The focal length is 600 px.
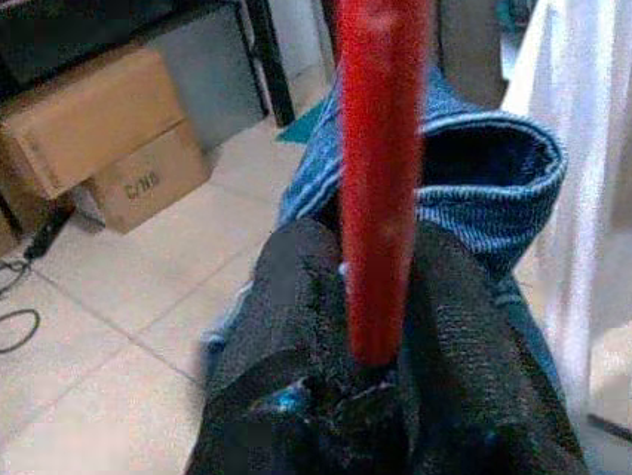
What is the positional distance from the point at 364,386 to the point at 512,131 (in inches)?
2.19

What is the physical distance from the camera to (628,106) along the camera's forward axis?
0.519 m

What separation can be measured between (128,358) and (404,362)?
123.1 cm

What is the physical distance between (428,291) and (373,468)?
0.065 feet

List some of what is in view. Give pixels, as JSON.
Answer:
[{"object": "red plastic hanger", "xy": [380, 76]}]

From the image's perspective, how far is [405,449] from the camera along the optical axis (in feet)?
0.215

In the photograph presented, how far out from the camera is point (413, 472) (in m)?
0.061

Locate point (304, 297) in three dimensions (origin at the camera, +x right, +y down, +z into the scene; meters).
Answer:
(-0.001, 0.007, 0.068)

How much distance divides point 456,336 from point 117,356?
1.254 metres

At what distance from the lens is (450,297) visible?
67mm

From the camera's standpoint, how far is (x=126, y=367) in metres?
1.194

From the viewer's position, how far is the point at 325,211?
10.0cm

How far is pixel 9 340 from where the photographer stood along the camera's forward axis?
1.342 m

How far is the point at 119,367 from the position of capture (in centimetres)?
120.0

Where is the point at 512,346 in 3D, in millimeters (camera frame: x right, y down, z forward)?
(21, 12, 64)
